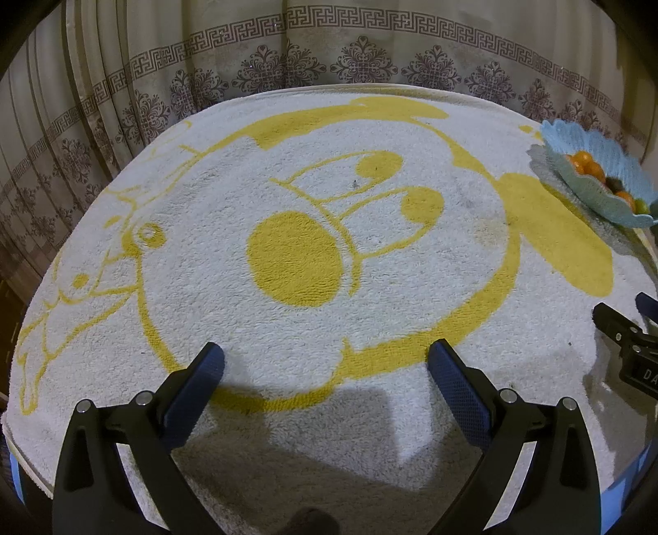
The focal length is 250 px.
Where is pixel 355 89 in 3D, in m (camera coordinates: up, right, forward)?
(0.328, 0.054, 0.370)

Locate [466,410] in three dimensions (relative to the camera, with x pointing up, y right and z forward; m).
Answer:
(-0.049, 0.049, 0.069)

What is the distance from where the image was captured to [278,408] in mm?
97

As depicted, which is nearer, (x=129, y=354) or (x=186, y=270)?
(x=129, y=354)

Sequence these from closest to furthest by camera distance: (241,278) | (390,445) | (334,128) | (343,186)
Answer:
(390,445), (241,278), (343,186), (334,128)

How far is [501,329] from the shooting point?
0.365 ft

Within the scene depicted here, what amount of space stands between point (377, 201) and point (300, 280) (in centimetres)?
8.6

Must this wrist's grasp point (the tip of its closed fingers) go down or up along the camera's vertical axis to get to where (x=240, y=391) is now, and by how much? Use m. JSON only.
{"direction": "down", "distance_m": 0.020}

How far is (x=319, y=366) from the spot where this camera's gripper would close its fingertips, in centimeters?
2.4

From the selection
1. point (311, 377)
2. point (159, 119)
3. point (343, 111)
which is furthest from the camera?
point (159, 119)

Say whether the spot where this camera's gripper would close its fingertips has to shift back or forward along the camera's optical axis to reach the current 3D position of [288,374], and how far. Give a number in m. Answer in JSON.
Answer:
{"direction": "back", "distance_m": 0.024}

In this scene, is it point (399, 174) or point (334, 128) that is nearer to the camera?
point (399, 174)

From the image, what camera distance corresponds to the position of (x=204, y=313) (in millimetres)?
125

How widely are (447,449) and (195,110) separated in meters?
0.667

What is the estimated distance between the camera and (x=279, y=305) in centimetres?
12.8

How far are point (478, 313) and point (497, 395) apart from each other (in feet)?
0.216

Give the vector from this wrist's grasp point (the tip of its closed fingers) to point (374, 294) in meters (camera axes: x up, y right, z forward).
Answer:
(0.023, 0.026, 0.000)

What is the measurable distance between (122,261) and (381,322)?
0.192 meters

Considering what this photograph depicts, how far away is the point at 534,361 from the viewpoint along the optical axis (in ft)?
0.316

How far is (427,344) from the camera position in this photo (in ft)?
0.369

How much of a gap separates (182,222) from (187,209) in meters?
0.016

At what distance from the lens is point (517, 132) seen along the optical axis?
0.869ft

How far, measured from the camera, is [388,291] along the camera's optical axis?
13.1cm

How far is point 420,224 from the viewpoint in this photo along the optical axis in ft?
0.528

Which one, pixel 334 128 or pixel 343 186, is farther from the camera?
pixel 334 128

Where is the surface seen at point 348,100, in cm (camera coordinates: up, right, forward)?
(26.8, 3.5, 33.1)
